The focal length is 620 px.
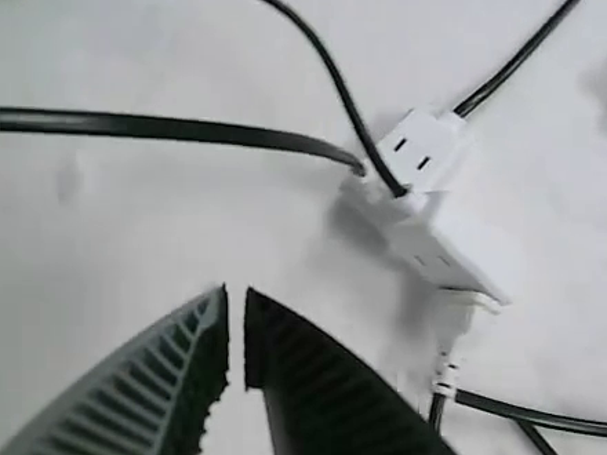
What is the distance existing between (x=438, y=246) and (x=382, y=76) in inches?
3.81

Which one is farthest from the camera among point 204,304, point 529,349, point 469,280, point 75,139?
point 75,139

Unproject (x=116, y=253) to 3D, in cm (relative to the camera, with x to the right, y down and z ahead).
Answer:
(-8.7, 1.2, 28.8)

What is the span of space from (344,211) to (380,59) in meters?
0.072

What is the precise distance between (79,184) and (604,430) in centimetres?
24.5

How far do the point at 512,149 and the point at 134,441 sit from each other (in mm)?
218

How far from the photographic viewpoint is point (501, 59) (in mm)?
273

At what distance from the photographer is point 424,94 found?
276 millimetres

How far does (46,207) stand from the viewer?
0.298m

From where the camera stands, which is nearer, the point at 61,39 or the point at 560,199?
the point at 560,199

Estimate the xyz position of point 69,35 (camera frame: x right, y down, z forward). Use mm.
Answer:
(-122, -100, 314)

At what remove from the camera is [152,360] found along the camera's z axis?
4.10 inches

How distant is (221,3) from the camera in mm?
302

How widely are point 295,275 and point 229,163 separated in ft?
0.200

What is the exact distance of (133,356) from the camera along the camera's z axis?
0.105 metres

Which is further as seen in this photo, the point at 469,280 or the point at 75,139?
the point at 75,139

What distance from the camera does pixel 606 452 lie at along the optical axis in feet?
0.790

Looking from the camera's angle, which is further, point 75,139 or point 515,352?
point 75,139

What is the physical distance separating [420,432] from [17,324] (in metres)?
0.249

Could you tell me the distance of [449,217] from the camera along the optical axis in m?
0.218

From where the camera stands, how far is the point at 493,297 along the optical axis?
0.233 meters

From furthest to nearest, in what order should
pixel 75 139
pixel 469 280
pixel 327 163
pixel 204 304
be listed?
1. pixel 75 139
2. pixel 327 163
3. pixel 469 280
4. pixel 204 304

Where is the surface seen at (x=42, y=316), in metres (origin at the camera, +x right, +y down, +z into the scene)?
(-0.122, 0.042, 0.288)
